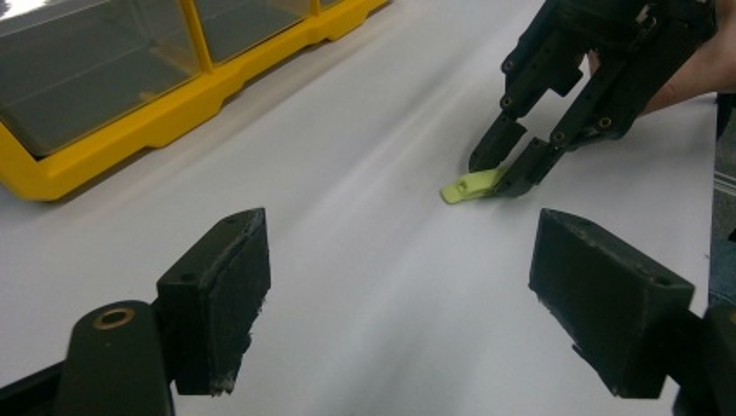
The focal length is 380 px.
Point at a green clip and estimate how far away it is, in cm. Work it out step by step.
Pixel: (474, 186)
Edges: (441, 194), (498, 179)
Size in pixels = sqrt((498 - 441)**2 + (194 - 179)**2) = 59 px
True size ~ 3.7 cm
Distance = focal length * true size / size in pixels = 380 * 3.7 / 59 = 23.8 cm
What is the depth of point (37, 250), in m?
0.20
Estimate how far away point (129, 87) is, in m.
0.23
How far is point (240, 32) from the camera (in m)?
0.28
